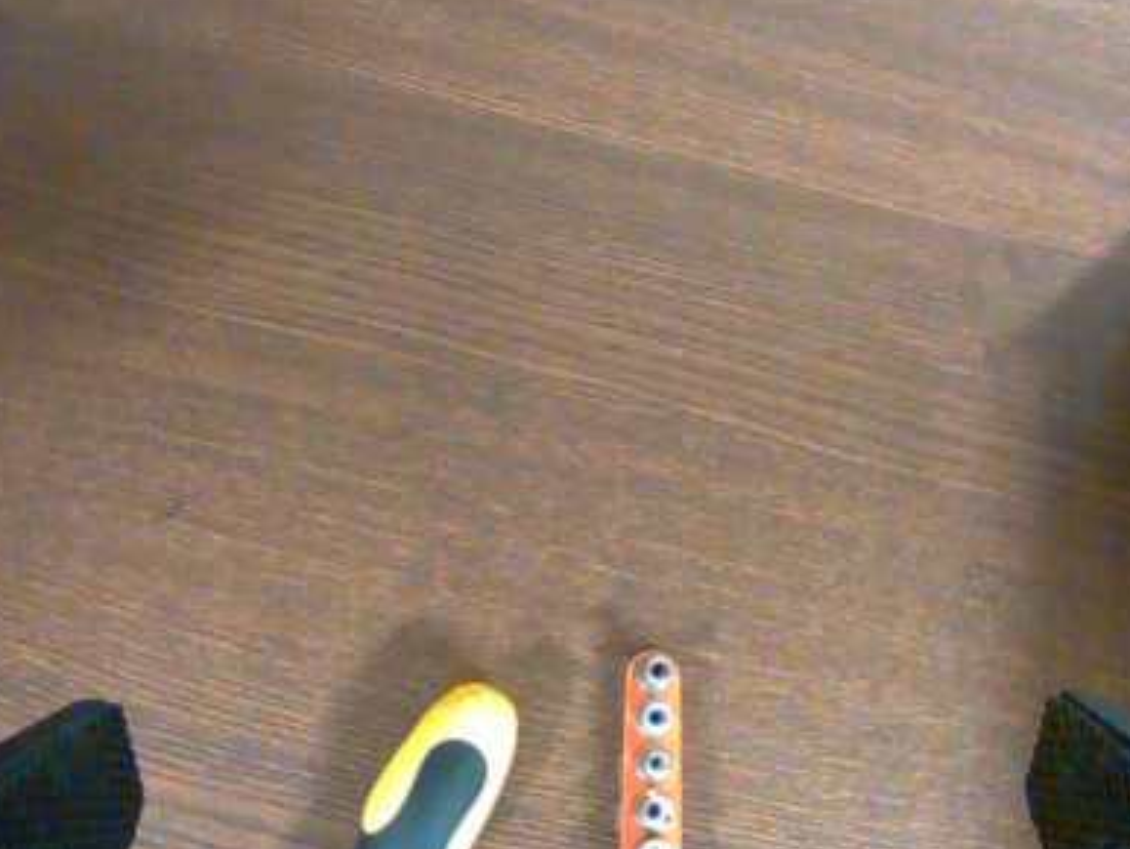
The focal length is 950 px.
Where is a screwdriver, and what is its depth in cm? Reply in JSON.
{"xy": [434, 791], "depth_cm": 24.7}
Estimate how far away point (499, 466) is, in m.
0.310
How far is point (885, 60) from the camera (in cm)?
38.9
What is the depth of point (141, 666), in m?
0.278
